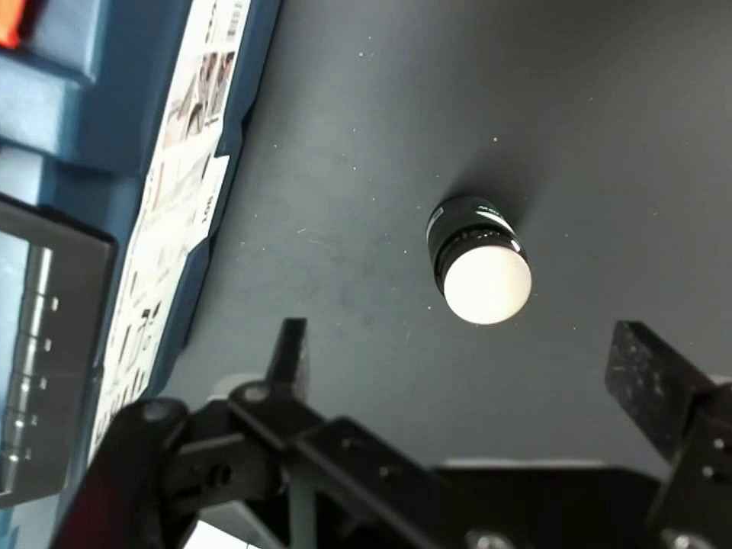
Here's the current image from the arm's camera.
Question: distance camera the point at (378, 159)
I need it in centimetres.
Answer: Its depth is about 44.9 cm.

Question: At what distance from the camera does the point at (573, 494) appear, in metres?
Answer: Roughly 0.090 m.

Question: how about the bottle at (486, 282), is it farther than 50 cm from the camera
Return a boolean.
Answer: False

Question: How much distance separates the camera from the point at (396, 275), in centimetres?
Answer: 48.6 cm.

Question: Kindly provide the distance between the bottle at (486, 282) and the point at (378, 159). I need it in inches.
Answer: My estimate is 5.8 in.

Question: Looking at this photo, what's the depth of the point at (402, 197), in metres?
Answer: Maybe 0.460 m.

